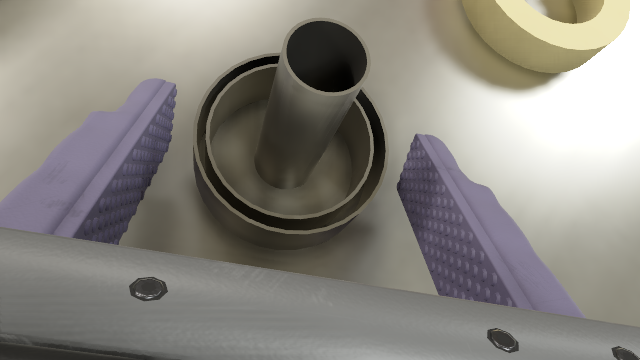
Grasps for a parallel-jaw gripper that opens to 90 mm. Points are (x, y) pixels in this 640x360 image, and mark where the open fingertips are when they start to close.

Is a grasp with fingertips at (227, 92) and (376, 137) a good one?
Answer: Yes

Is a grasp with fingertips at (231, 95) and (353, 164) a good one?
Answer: Yes

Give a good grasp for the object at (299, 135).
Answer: [[236, 80], [372, 137]]

